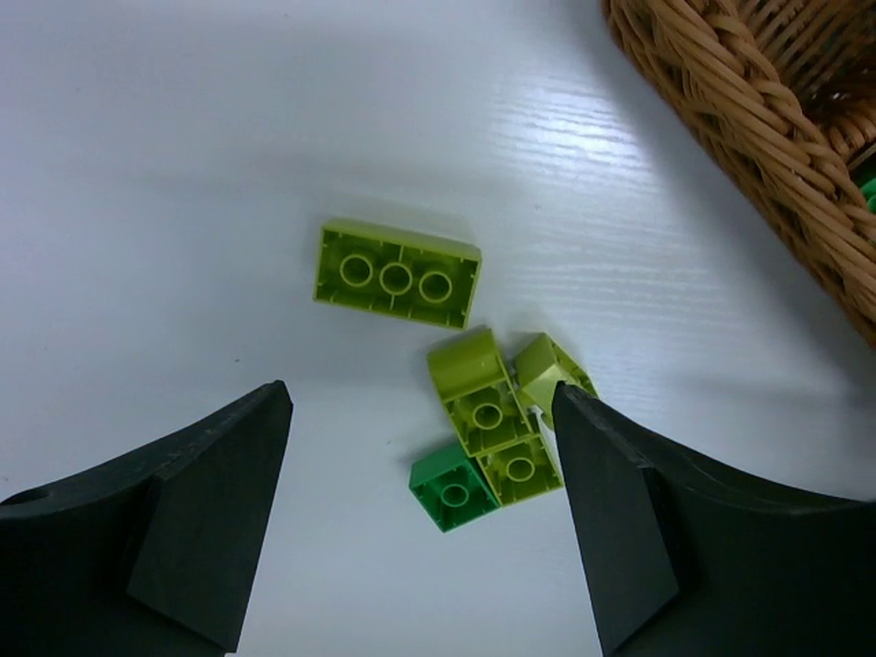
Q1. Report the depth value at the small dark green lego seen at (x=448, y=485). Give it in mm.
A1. 248 millimetres.

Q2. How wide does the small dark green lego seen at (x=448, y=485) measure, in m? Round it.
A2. 0.03 metres.

